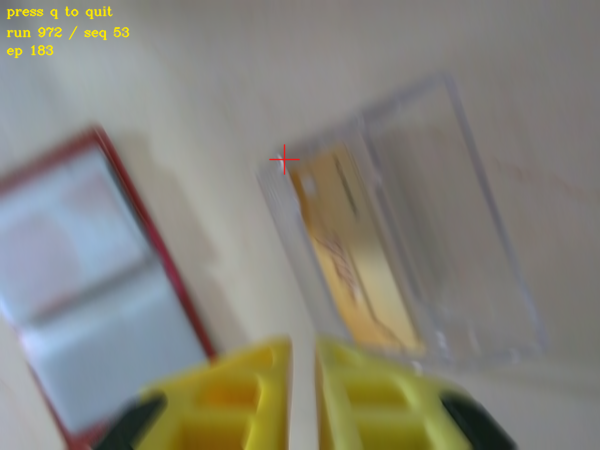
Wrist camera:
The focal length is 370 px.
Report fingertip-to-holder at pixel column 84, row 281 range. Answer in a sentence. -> Distance is 6.1 inches.
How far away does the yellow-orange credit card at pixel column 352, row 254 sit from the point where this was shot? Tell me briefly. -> Close to 6.2 inches.
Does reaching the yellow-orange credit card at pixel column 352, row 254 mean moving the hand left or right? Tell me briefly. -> Looks like right.
